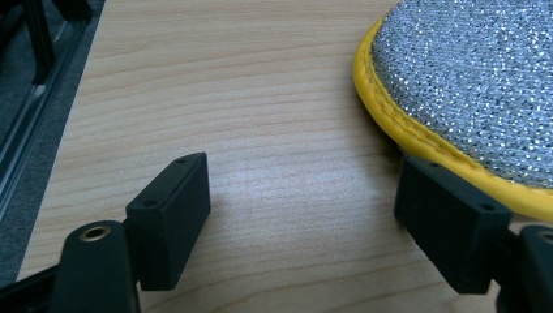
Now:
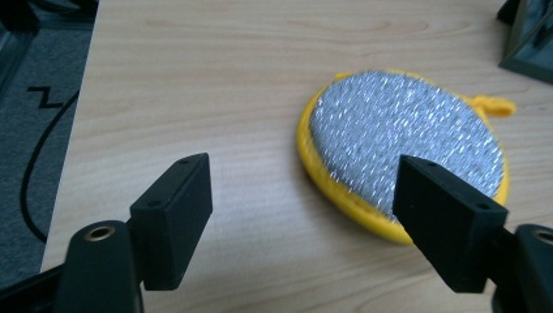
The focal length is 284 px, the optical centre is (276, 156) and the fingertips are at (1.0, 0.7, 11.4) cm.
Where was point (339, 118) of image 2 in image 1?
[416, 45]
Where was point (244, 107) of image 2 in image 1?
[286, 44]
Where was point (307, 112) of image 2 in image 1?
[366, 45]
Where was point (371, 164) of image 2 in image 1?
[465, 98]
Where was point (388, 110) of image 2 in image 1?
[489, 30]
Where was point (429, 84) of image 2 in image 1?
out of view
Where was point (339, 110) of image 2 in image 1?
[415, 35]
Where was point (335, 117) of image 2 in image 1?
[410, 46]
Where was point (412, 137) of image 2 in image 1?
[531, 63]
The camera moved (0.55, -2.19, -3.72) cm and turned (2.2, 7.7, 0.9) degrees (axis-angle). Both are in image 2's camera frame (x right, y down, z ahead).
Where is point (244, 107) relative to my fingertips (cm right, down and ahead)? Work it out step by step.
Match in image 1: (286, 44)
Lens distortion: small
Corrected for the turn = (286, 44) rotated by (-2.2, -7.7, -0.9) degrees = (246, 56)
Disparity in y = 56 - 107 = -51 px
Pixels from centre = 56 - 156 = -100 px
Depth = (focal length · move down - pixels from centre · move ahead) / disparity = (284 · (-2.19) - (-100) · (-3.72)) / (-51) = (-621.96 - 372) / (-51) = -993.96 / (-51) = 19.5 cm
Right of the camera = (x - centre x) · depth / focal length = (244 - 276) · 19.5 / 284 = -2.2 cm
Down from the camera = (y - centre y) · depth / focal length = (107 - 156) · 19.5 / 284 = -3.4 cm
From the fingertips = (right, down, depth) - fingertips = (-2.2, -3.4, 19.5) - (1.0, 0.7, 11.4) = (-3.2, -4.1, 8.1) cm
Would the fingertips close on that exact spot? no
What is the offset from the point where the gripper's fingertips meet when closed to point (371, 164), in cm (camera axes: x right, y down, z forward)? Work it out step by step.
Match in image 1: (465, 98)
Lens distortion: small
Corrected for the turn = (465, 98) rotated by (-2.2, -7.7, -0.9) degrees = (412, 111)
Disparity in y = 111 - 164 = -53 px
Pixels from centre = 111 - 156 = -45 px
Depth = (focal length · move down - pixels from centre · move ahead) / disparity = (284 · (-2.19) - (-45) · (-3.72)) / (-53) = (-621.96 - 167.4) / (-53) = -789.36 / (-53) = 14.9 cm
Right of the camera = (x - centre x) · depth / focal length = (371 - 276) · 14.9 / 284 = 5.0 cm
Down from the camera = (y - centre y) · depth / focal length = (164 - 156) · 14.9 / 284 = 0.4 cm
From the fingertips = (right, down, depth) - fingertips = (5.0, 0.4, 14.9) - (1.0, 0.7, 11.4) = (4.0, -0.3, 3.5) cm
Would the fingertips close on that exact spot? no
